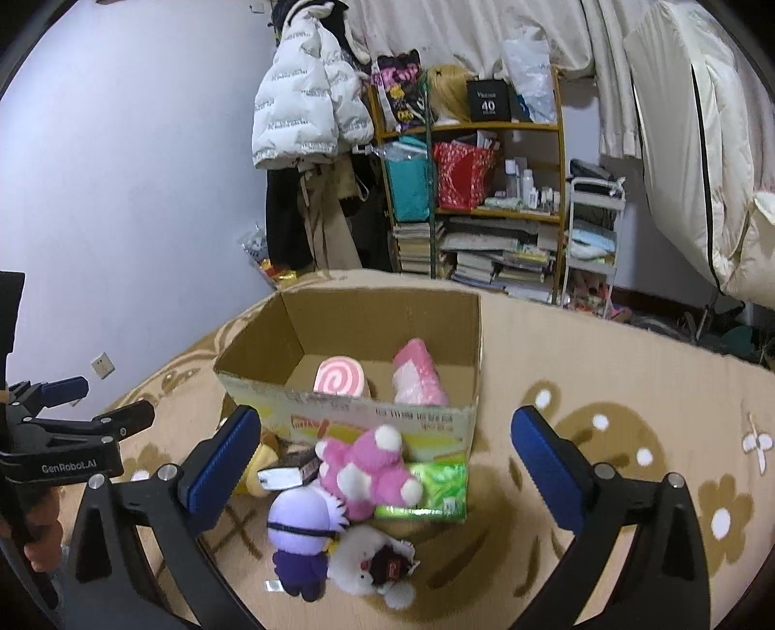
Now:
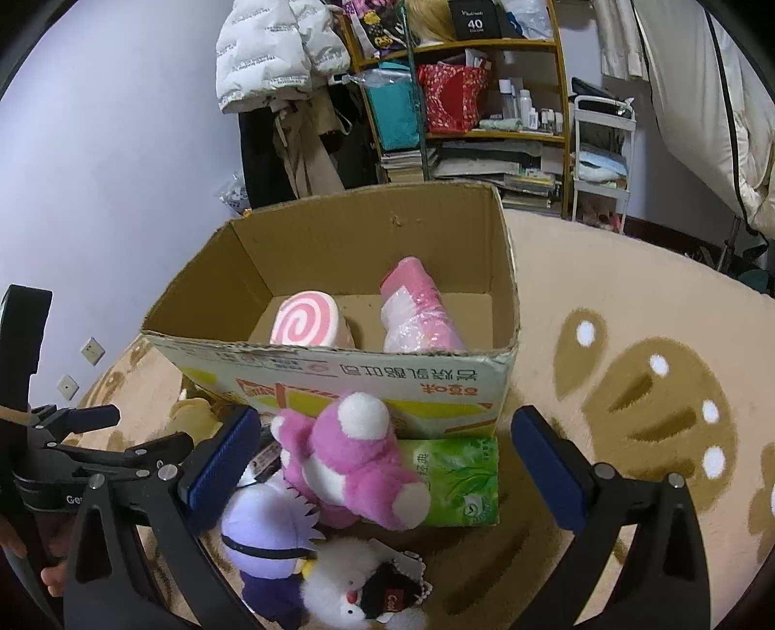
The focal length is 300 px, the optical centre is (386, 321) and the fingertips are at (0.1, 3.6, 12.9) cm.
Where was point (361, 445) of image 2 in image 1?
[386, 455]
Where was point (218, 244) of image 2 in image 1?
[270, 310]
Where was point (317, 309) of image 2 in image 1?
[349, 372]
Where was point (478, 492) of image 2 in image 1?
[452, 497]
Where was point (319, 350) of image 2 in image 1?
[358, 399]
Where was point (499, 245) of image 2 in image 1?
[477, 339]
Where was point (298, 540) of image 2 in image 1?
[329, 524]
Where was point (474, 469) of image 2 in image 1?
[451, 482]
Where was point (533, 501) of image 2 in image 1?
[492, 510]
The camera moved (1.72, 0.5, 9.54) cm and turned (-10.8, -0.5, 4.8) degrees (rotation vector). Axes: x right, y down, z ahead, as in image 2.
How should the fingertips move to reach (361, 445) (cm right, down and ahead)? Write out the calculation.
In image 1: (386, 455)
Lens distortion: too large to triangulate
Depth by eye: about 11.0 cm
Right of the camera: about -1.0 cm
Down from the camera: about 4.9 cm
From the fingertips = (right, down, depth) - fingertips = (-1.0, 4.9, 11.0) - (0.1, 3.6, 12.9) = (-1.1, 1.3, -1.9) cm
Would closing now pinch that exact spot? yes
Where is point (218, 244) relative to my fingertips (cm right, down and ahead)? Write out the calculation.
In image 1: (270, 310)
Lens distortion: too large to triangulate
Depth by eye: about 24.2 cm
Right of the camera: about -15.7 cm
Down from the camera: about -7.3 cm
From the fingertips = (right, down, depth) - fingertips = (-15.7, -7.3, 24.2) - (0.1, 3.6, 12.9) = (-15.8, -10.9, 11.3) cm
Would closing now pinch that exact spot? no
